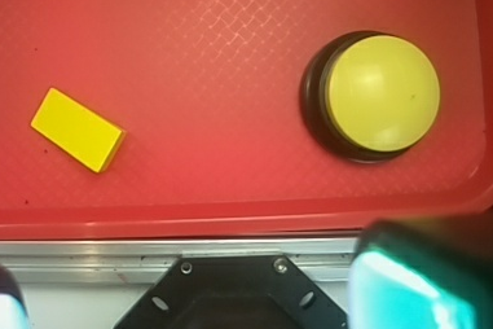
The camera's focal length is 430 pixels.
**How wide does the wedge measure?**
36 mm.

